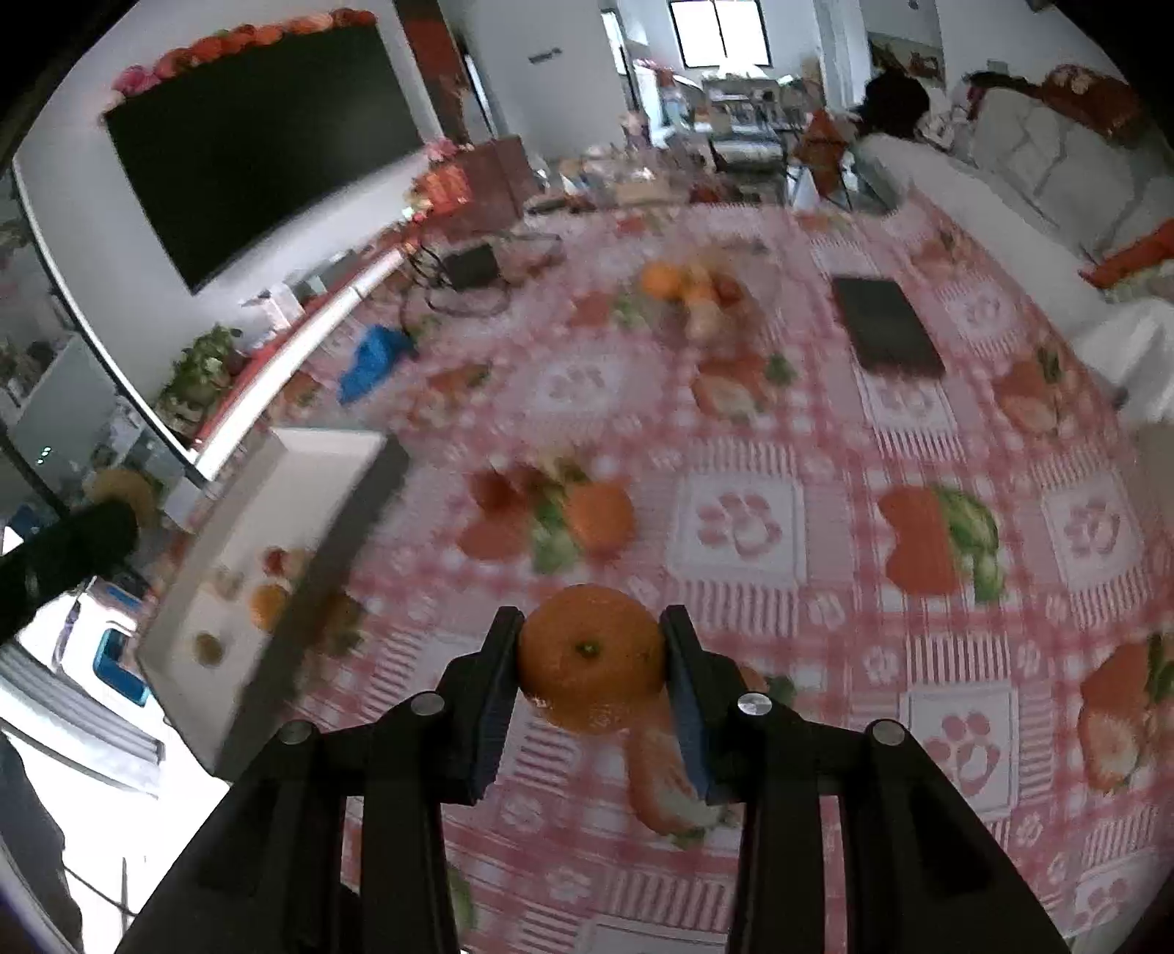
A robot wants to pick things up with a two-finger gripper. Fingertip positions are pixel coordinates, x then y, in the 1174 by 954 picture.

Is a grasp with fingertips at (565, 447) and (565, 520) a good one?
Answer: No

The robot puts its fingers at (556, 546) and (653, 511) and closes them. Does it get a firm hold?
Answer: Yes

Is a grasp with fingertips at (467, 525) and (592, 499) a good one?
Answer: No

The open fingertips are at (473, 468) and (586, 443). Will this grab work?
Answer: No

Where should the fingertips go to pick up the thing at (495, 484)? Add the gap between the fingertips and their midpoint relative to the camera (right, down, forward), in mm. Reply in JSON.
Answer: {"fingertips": [[470, 499], [588, 471]], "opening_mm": 81, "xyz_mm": [-41, -10, 286]}

